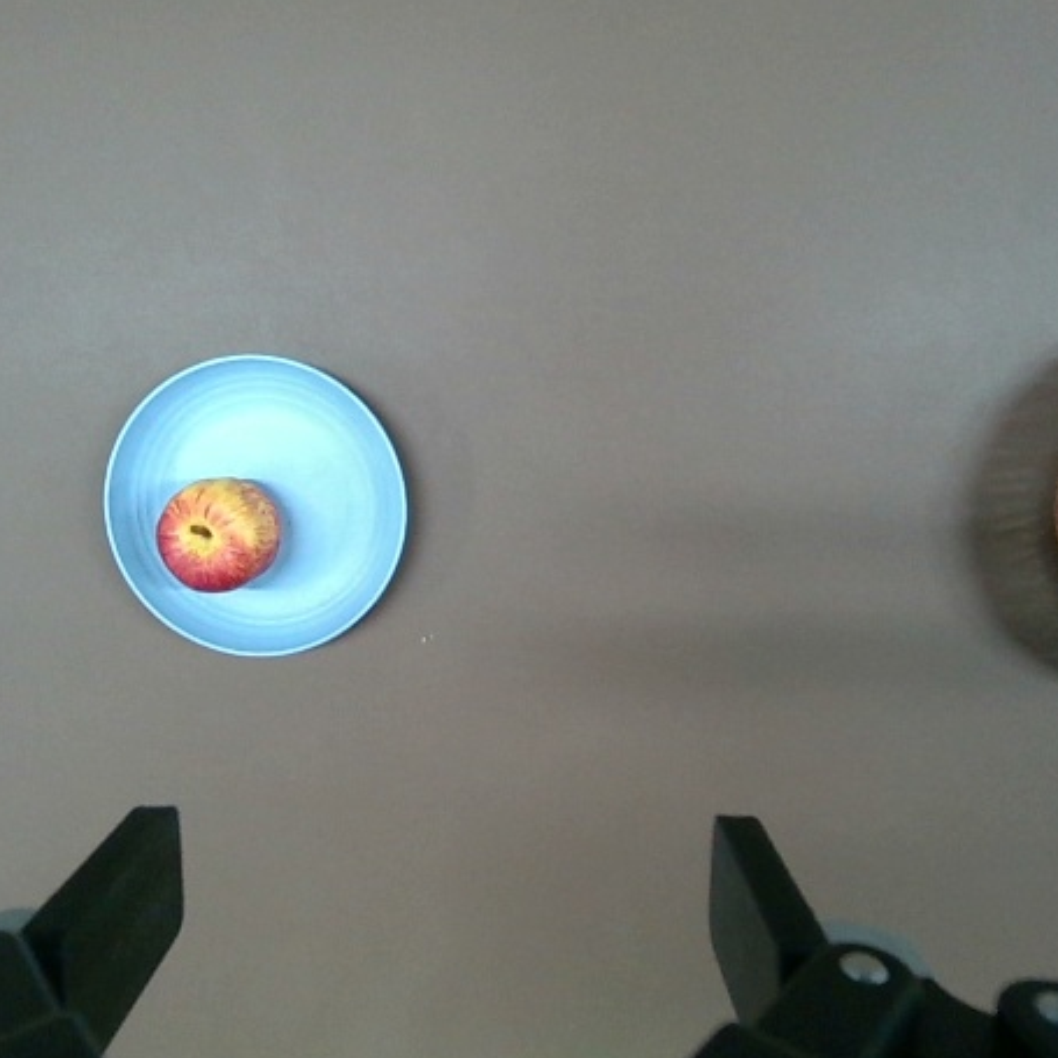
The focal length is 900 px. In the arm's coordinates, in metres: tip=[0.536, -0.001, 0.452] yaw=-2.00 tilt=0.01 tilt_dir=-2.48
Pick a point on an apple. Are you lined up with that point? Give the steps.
Apple: at (219, 538)
Spot straight below the gripper: (486, 556)
Error right in the picture ≈ -0.160 m
Error up in the picture ≈ 0.023 m
Picture right, in the arm's axes = (cos(yaw), sin(yaw)) = (cos(-2.00), sin(-2.00)) = (-0.416, -0.909)
Picture up, in the arm's axes = (-sin(yaw), cos(yaw)) = (0.909, -0.416)
Move = error right × picture right + error up × picture up = -0.160 × (-0.416, -0.909) + 0.023 × (0.909, -0.416) = (0.087, 0.136) m
New position = tip + move = (0.536, -0.001) + (0.087, 0.136) = (0.623, 0.135) m
Distance to move = √(0.087² + 0.136²) = 0.161 m
Lined up (within 0.02 m)? 0.161 ≥ 0.02, so no
